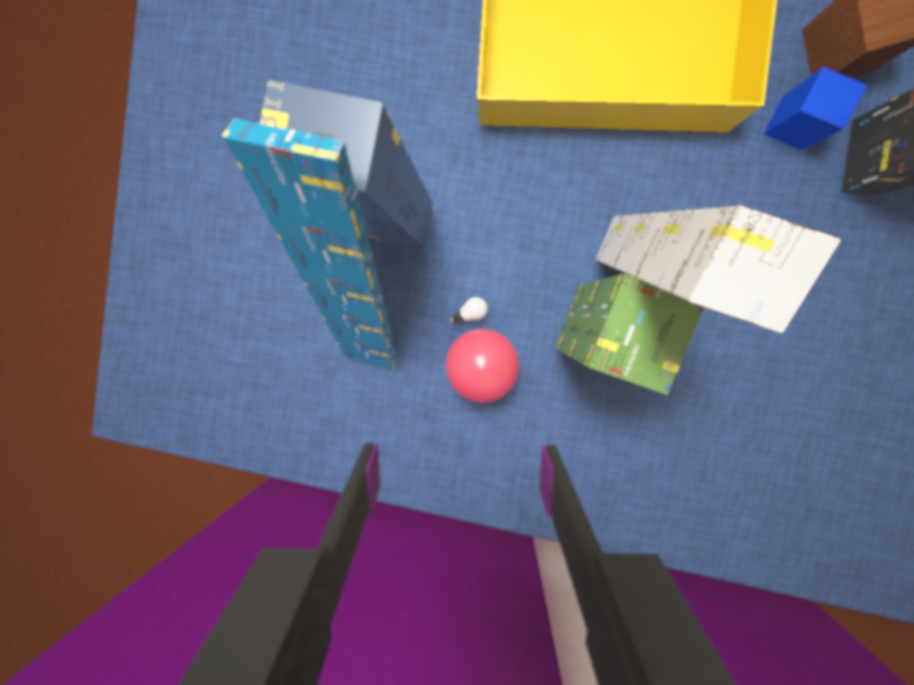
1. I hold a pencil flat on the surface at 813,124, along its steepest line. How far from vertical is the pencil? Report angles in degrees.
1
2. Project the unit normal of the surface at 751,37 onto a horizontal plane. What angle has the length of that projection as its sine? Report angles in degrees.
90
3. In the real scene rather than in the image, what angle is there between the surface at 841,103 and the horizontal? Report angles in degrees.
0
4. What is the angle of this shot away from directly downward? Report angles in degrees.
7
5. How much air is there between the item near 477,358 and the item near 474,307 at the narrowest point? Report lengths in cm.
1.2
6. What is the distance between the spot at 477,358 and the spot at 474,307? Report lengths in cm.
6.1
